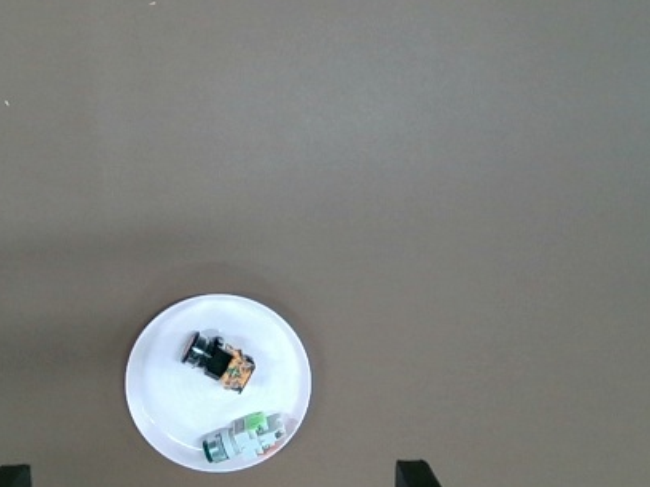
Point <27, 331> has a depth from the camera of 587 mm.
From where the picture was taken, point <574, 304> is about 672 mm away.
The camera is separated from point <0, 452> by 598 mm.
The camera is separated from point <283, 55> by 594 mm.
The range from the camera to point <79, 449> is 610 mm.
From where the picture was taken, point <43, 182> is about 572 mm away.
